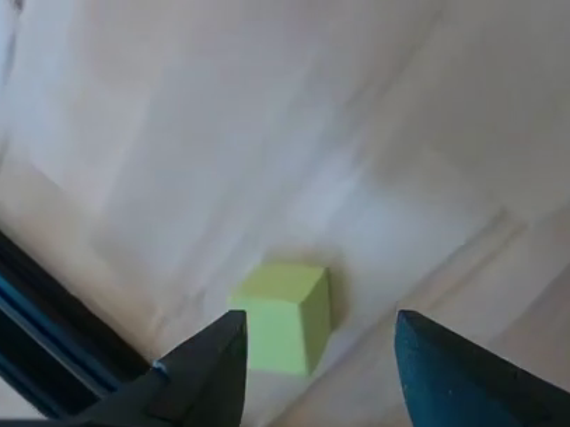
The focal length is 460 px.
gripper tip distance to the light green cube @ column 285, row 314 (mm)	54
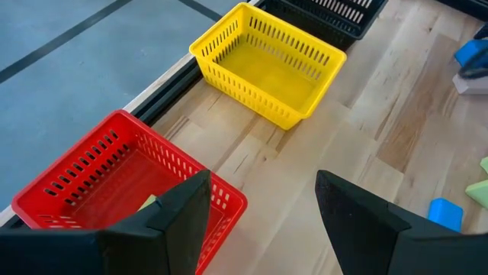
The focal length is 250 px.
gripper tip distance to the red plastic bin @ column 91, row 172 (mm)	206
